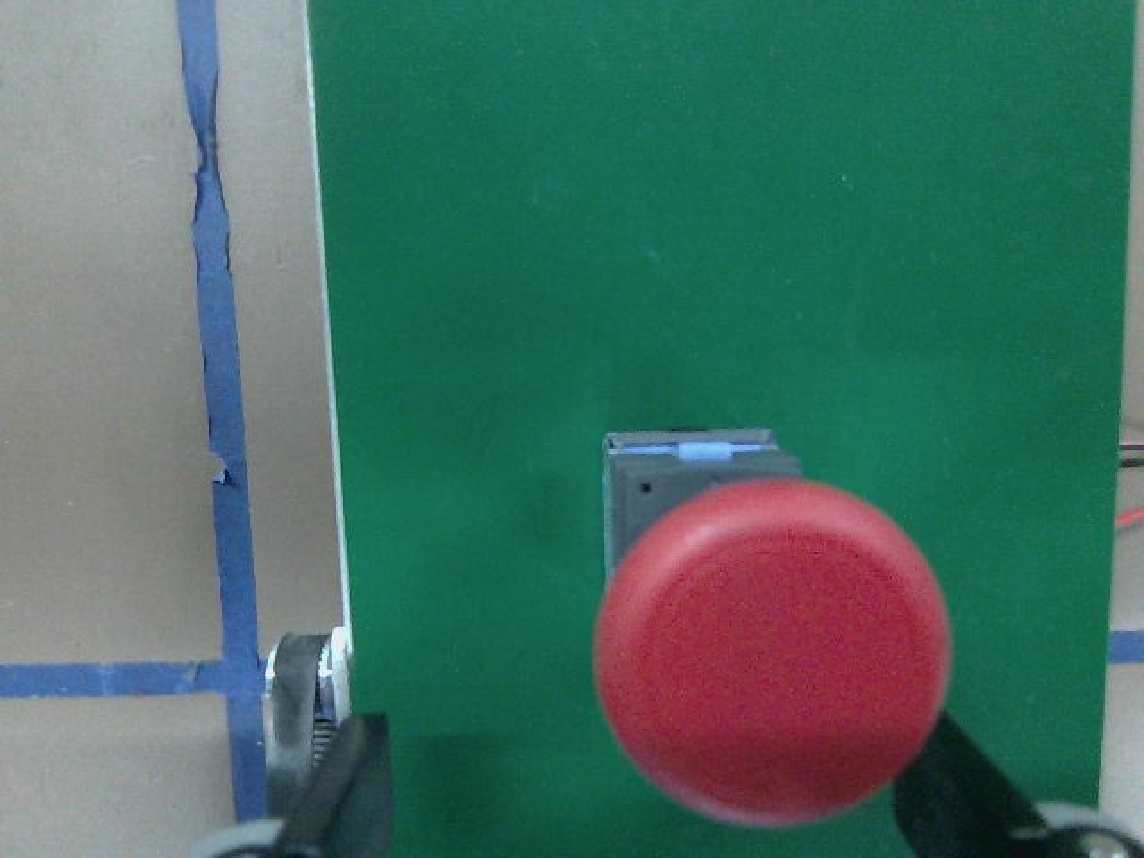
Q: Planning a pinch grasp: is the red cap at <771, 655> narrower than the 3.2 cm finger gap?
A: No
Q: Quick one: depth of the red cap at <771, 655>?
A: The red cap at <771, 655> sits 10.0 cm from the camera.
